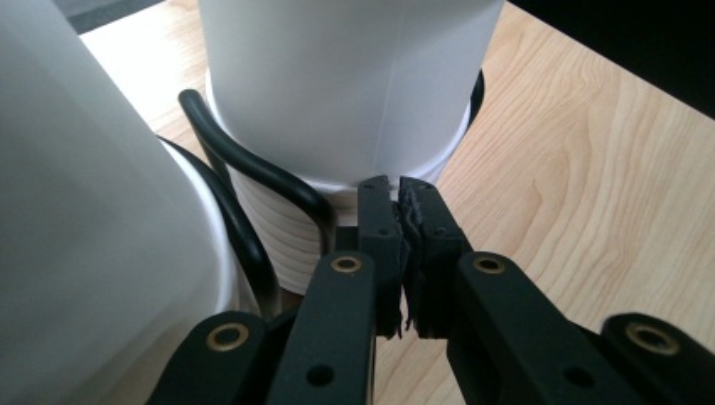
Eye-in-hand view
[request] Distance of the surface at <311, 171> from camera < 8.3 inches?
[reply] yep
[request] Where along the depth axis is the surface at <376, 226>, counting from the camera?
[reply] Estimated at 3 inches.
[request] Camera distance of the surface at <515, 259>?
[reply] Its depth is about 9 inches.
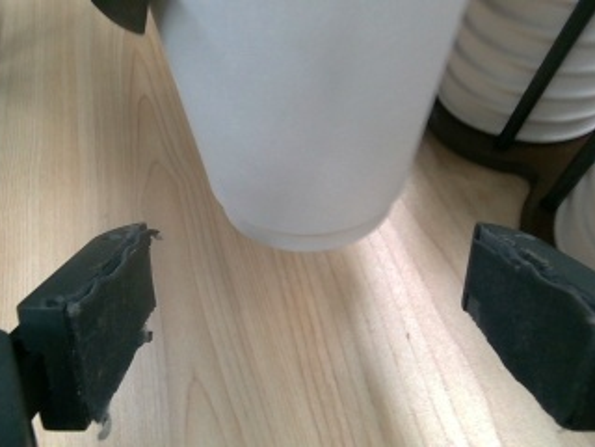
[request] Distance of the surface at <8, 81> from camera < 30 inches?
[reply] yep
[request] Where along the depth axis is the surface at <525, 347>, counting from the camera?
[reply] Estimated at 3 inches.
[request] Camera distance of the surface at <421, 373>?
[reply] Its depth is about 7 inches.
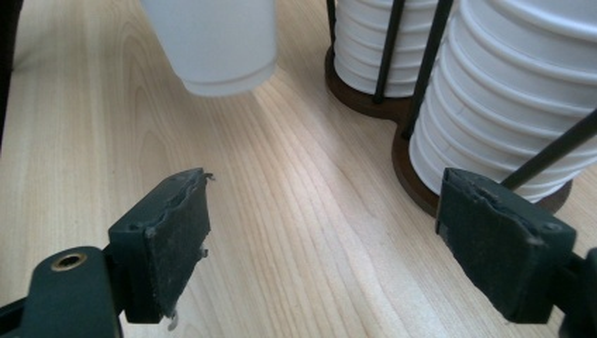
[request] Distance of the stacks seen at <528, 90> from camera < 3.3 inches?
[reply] nope
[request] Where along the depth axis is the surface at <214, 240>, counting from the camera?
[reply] Estimated at 8 inches.
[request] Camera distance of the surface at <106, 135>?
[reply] Its depth is about 10 inches.
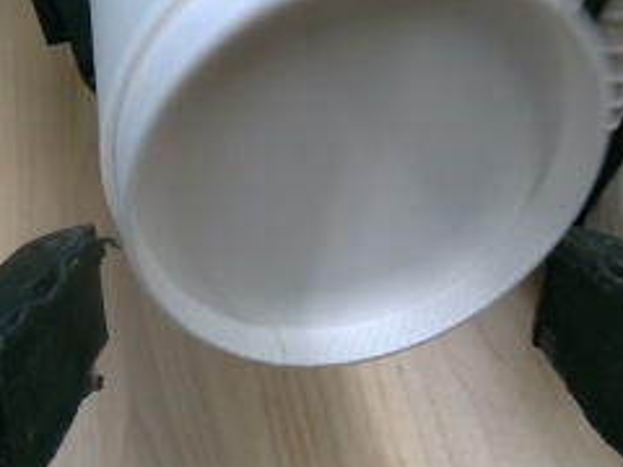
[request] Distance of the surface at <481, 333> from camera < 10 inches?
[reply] yep
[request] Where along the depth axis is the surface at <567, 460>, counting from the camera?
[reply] Estimated at 7 inches.
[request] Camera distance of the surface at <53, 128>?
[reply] Its depth is about 10 inches.
